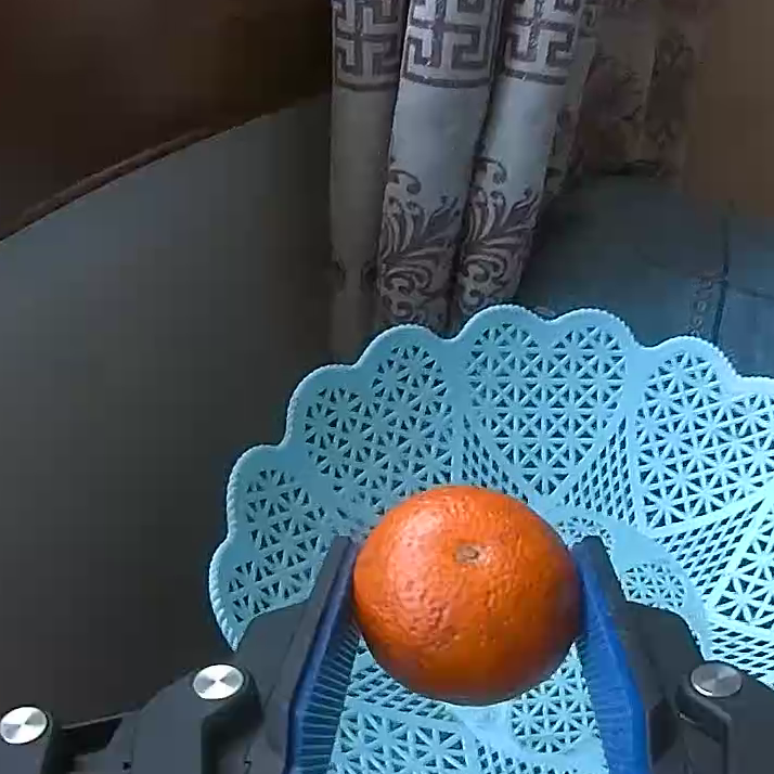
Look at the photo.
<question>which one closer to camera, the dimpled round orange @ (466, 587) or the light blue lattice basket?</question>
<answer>the dimpled round orange</answer>
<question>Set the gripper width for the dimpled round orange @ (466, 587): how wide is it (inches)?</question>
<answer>about 1.4 inches</answer>
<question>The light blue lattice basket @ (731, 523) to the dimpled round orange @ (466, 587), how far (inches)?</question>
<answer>about 6.8 inches</answer>
